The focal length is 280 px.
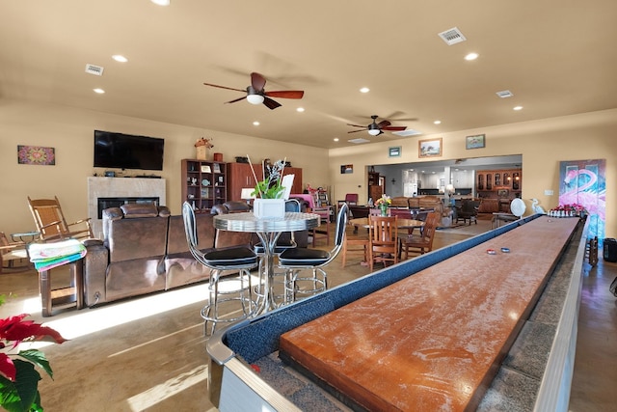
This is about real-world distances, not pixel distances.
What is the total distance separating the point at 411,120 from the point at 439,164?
26.9 ft

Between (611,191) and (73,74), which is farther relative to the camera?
(611,191)

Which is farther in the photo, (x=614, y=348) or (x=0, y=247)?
(x=0, y=247)

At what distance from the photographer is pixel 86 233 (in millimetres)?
5359

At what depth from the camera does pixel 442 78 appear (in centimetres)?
421

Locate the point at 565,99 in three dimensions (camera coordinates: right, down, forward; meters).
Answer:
(4.69, -1.94, 5.15)

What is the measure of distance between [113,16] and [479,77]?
465 cm

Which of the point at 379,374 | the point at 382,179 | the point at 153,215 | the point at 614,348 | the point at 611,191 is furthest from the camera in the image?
the point at 382,179

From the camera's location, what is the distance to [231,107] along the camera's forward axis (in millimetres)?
5680

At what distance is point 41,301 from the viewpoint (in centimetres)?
259

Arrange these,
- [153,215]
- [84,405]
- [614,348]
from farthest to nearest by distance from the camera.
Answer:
[153,215]
[614,348]
[84,405]

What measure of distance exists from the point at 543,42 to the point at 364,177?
23.1 ft

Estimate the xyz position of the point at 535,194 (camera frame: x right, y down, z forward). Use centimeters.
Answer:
(546, -28, 678)

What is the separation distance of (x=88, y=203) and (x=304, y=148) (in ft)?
21.5

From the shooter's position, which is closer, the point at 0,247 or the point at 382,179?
the point at 0,247

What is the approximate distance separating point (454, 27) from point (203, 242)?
3.67 metres

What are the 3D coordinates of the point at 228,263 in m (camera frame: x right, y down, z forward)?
(-0.63, 0.46, 2.23)

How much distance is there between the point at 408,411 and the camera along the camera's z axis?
39 cm

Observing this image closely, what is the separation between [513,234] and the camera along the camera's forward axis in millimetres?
2207

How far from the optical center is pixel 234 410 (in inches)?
17.8

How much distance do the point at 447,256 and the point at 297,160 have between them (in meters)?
8.70

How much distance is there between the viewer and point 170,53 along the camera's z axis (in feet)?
11.4

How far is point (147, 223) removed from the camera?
3.10 m
